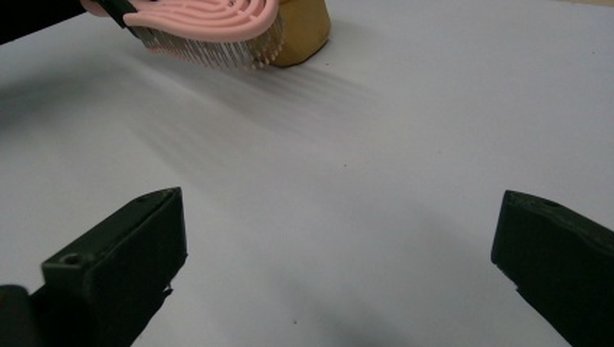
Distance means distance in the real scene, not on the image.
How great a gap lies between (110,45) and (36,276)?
31.6 cm

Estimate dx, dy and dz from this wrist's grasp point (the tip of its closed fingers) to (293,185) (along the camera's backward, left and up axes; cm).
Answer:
(-8.8, 1.7, -0.1)

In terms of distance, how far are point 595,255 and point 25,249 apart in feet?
0.900

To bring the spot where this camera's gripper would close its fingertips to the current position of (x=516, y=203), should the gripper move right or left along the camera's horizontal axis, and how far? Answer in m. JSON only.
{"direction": "right", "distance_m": 0.045}

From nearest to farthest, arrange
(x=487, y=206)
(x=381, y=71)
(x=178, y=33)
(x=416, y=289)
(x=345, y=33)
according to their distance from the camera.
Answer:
(x=416, y=289) < (x=487, y=206) < (x=178, y=33) < (x=381, y=71) < (x=345, y=33)

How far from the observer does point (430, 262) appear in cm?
15.5

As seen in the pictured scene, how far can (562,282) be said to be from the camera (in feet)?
0.230

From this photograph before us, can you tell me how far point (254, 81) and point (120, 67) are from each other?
17.3 cm

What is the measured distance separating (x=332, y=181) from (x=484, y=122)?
0.112m

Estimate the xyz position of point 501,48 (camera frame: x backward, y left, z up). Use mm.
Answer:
(-265, -166, 106)

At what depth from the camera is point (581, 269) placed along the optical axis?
0.066 meters

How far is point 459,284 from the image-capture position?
147 mm

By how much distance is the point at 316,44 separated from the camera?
29.3cm

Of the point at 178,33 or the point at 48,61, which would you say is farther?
the point at 48,61

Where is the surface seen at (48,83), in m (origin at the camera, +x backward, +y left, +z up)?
(-0.346, 0.286, 0.100)

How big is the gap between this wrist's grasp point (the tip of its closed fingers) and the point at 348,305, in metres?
0.067

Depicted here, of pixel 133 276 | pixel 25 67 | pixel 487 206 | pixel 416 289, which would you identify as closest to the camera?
pixel 133 276

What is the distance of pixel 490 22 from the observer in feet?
0.970

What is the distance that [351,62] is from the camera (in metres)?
0.284

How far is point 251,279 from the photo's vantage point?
16.3 centimetres

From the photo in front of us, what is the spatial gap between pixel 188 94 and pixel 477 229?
0.255 m

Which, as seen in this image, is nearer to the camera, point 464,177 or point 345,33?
point 464,177

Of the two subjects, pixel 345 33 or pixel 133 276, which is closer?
pixel 133 276

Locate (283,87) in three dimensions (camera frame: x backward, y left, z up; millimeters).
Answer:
(-273, 20, 75)

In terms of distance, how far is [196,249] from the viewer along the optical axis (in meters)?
0.180

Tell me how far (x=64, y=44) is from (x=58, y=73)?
88mm

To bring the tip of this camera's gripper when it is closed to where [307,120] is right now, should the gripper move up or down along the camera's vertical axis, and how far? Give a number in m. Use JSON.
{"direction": "up", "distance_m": 0.047}
